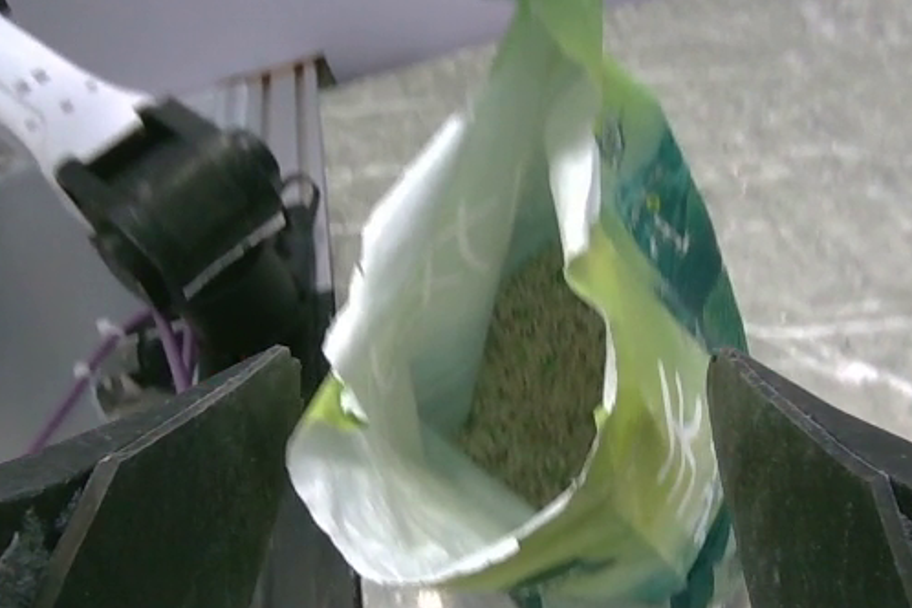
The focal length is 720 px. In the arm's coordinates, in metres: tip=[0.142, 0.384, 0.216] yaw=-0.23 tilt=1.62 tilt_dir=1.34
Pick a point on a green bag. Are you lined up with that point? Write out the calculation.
Green bag: at (561, 162)
Going straight down, the gripper lands at: (585, 601)
Offset right in the picture ≈ 0.016 m (measured parallel to the ground, though from here the point appears left of the landing spot)
Offset up in the picture ≈ 0.038 m
Picture right, in the arm's axes = (cos(yaw), sin(yaw)) = (cos(-0.23), sin(-0.23)) = (0.974, -0.228)
Picture up, in the arm's axes = (-sin(yaw), cos(yaw)) = (0.228, 0.974)
Move = offset right * picture right + offset up * picture up = 0.016 * (0.974, -0.228) + 0.038 * (0.228, 0.974) = (0.024, 0.033) m
Goal = tip + move = (0.142, 0.384) + (0.024, 0.033) = (0.166, 0.417) m
Distance to move = sqrt(0.024^2 + 0.033^2) = 0.041 m
Lined up (within 0.02 m)? 0.041 >= 0.02, so no
